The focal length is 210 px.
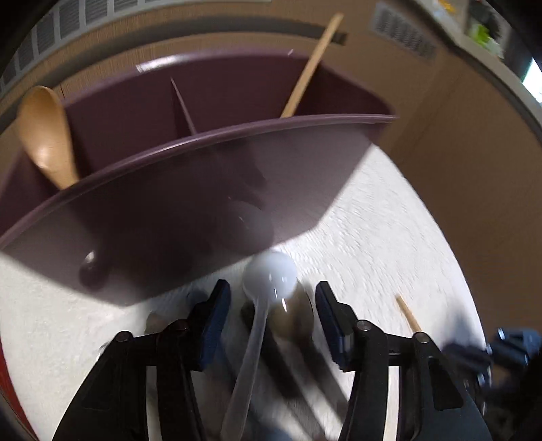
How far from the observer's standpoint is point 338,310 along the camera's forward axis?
91mm

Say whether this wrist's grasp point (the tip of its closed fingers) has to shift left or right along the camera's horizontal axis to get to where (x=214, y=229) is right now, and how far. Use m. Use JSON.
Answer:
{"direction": "left", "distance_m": 0.027}

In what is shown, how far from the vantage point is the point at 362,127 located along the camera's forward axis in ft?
0.268

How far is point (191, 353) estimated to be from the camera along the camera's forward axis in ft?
0.206

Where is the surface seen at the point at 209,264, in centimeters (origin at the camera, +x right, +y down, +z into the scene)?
(-4.0, 2.3, 12.7)

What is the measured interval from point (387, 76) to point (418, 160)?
14.41 inches

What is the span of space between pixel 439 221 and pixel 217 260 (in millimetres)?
762

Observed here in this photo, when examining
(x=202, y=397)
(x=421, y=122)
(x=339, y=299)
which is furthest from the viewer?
(x=421, y=122)

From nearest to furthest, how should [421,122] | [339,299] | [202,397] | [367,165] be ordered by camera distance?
1. [202,397]
2. [339,299]
3. [367,165]
4. [421,122]

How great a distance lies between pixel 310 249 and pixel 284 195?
0.068 m

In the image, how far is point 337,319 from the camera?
0.278 ft

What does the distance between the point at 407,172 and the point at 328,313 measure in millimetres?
754

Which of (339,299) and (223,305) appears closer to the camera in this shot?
(223,305)

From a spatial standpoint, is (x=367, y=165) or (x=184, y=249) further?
(x=367, y=165)

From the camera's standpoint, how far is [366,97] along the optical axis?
3.38 inches

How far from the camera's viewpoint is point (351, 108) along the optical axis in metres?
0.095

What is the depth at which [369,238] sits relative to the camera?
17.2 centimetres

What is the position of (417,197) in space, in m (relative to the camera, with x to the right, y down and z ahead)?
(0.183, -0.039, 0.215)

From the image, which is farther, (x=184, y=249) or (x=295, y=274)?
(x=295, y=274)

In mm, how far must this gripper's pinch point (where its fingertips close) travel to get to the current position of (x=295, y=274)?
16

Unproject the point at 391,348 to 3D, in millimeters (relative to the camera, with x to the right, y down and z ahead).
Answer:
(49, 49, 65)

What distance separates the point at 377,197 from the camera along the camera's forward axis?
0.199 m

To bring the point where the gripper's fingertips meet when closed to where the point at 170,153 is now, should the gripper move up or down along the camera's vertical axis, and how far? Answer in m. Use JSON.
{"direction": "up", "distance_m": 0.056}

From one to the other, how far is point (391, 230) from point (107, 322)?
25.6cm

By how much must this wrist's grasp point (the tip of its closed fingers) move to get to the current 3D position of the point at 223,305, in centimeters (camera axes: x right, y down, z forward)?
(-2.5, 0.4, -3.1)

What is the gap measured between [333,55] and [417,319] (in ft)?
1.273

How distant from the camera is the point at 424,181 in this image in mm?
572
